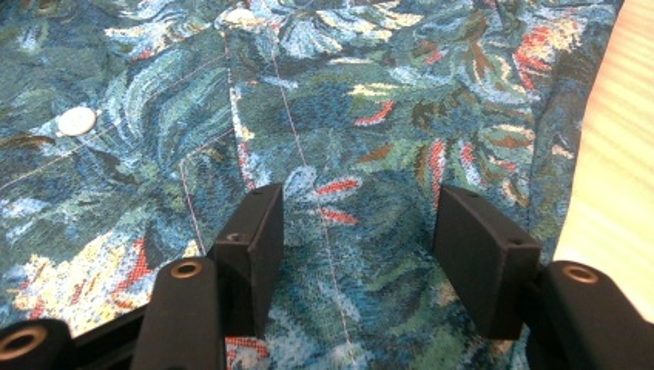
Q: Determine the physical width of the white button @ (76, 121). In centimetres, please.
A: 1.4
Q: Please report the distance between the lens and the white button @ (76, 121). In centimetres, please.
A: 11.4
